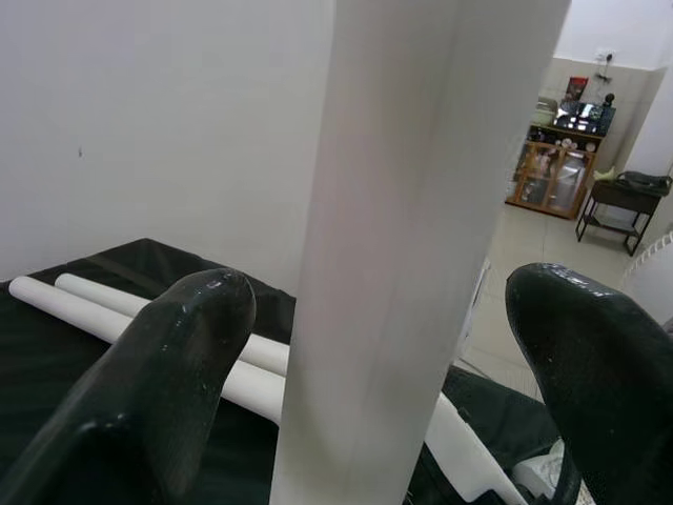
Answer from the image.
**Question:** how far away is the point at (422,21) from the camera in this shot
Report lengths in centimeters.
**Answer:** About 6.2 cm.

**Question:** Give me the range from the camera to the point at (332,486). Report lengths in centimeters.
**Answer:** Its depth is about 10.1 cm.

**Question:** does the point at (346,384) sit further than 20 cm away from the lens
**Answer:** No

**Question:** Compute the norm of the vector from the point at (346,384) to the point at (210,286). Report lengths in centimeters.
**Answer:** I'd say 3.4 cm.

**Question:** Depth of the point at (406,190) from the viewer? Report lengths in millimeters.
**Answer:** That's 74 mm.

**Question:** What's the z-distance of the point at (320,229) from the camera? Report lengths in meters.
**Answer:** I'd say 0.085 m.

